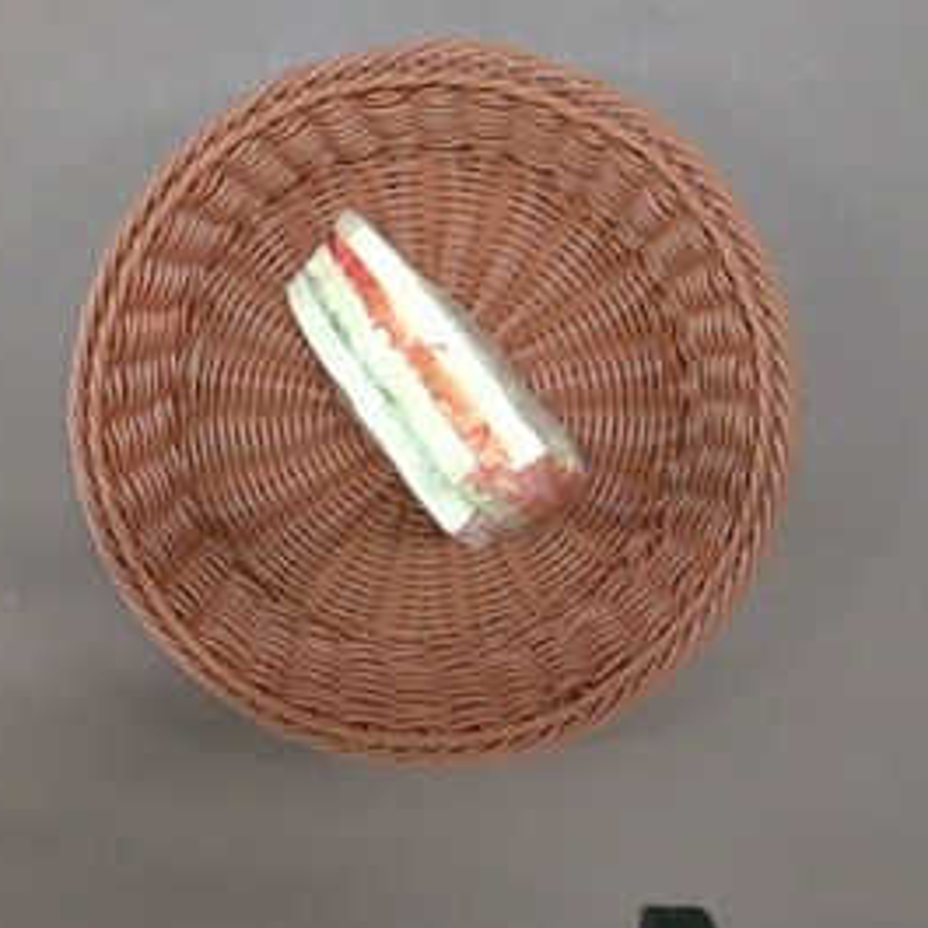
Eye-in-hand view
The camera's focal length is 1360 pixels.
- Am I right that the basket is wider than 40 centimeters? Yes or no?
- No
- Jaw opening for the sandwich?
- 5.3 centimeters
- Which lies at the greater depth: the sandwich or the basket?
- The basket
